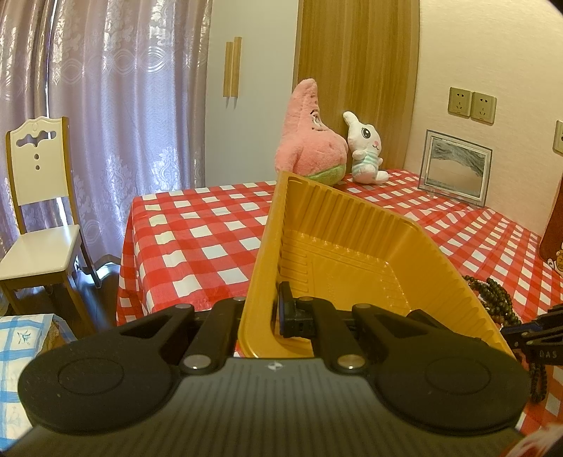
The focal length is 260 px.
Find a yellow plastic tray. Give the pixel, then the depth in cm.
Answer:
[352, 246], 33.5 cm

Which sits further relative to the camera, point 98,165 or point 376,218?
point 98,165

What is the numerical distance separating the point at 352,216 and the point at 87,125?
1.240 meters

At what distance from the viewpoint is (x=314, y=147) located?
0.484 metres

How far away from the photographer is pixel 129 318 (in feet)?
1.700

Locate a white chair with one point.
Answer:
[41,182]

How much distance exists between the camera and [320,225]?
12.96 inches

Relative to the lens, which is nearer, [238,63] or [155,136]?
[238,63]

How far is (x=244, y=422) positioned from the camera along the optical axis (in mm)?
40

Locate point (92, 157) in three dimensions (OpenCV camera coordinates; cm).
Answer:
(-88.1, -31.6, 101.8)

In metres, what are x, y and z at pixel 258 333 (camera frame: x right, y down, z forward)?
(-0.006, 0.042, 0.094)

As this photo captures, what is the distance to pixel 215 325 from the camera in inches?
3.15

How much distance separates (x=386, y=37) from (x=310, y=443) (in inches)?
33.81

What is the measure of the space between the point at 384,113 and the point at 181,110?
0.953 metres

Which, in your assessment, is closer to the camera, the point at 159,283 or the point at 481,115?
the point at 159,283

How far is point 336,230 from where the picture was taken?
1.083 ft

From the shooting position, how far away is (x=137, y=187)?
1.223 m

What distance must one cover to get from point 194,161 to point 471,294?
1305 mm

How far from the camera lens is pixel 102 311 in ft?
3.469
